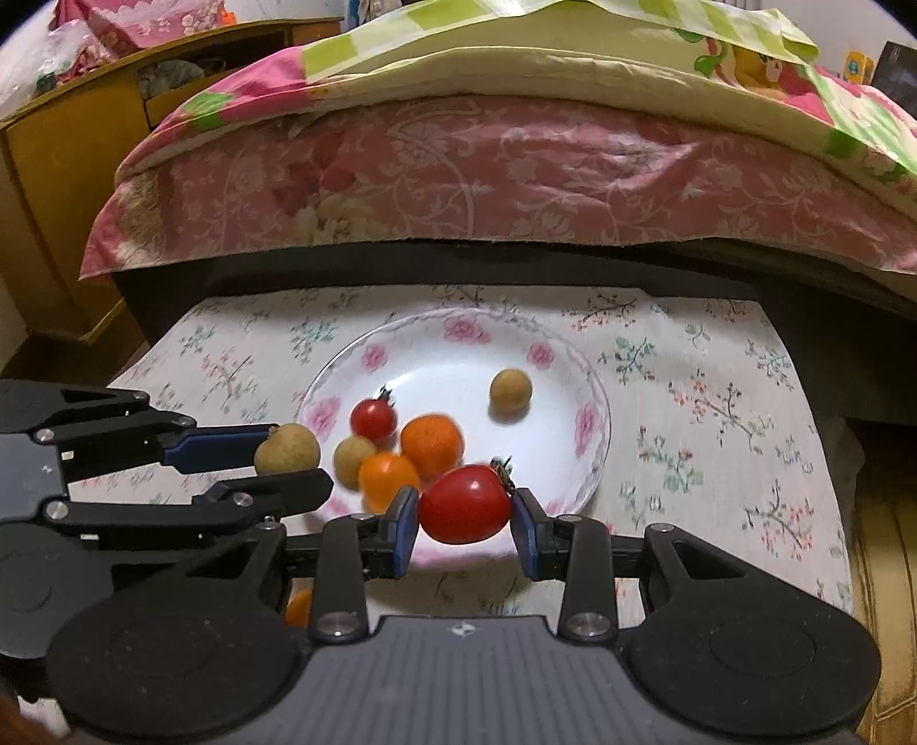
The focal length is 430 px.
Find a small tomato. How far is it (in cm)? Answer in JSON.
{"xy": [373, 416], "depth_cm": 24.1}
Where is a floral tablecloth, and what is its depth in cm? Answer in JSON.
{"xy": [717, 402], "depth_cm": 25.4}
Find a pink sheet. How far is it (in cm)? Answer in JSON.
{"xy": [488, 173], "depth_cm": 27.8}
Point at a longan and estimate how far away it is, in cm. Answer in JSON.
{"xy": [286, 449], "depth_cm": 15.6}
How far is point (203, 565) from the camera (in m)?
0.066
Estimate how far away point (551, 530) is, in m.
0.106
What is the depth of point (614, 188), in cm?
25.8
